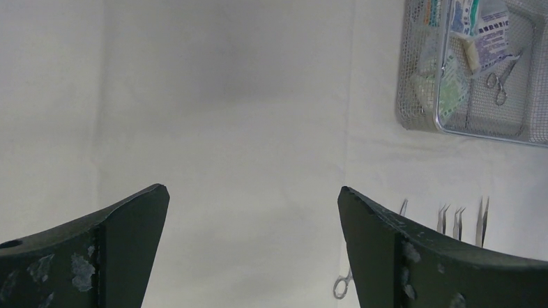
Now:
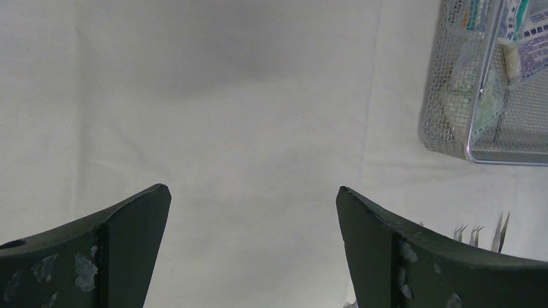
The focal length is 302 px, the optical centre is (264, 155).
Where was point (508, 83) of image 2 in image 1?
[471, 74]
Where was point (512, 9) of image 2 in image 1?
[466, 10]
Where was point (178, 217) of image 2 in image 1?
[181, 174]
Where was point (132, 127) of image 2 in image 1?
[144, 89]
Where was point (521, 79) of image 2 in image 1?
[481, 69]
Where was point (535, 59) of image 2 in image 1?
[490, 51]
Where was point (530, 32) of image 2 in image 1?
[483, 29]
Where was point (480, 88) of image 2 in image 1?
[442, 66]
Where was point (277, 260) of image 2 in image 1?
[272, 224]
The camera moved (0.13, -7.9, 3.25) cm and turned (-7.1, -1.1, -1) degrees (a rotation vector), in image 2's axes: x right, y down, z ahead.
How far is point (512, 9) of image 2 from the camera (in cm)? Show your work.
Same point in image 1: (466, 10)
Lens distortion: small
Without the rotation = (466, 10) rotated by (7.1, 1.1, 1) degrees = (493, -38)
Shift in y = -38 - 9 = -47 px
Pixels from centre = -38 - 155 = -193 px
Depth = (focal length * move down - pixels from centre * move ahead) / shift = (302 * (-7.9) - (-193) * 3.25) / (-47) = (-2385.8 - (-627.25)) / (-47) = -1758.55 / (-47) = 37.4 cm
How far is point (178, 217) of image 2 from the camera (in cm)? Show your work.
Same point in image 1: (181, 174)
Lens distortion: small
Without the rotation = (181, 174) rotated by (7.1, 1.1, 1) degrees = (187, 135)
Shift in y = 135 - 217 = -82 px
Pixels from centre = 135 - 155 = -20 px
Depth = (focal length * move down - pixels from centre * move ahead) / shift = (302 * (-7.9) - (-20) * 3.25) / (-82) = (-2385.8 - (-65)) / (-82) = -2320.8 / (-82) = 28.3 cm
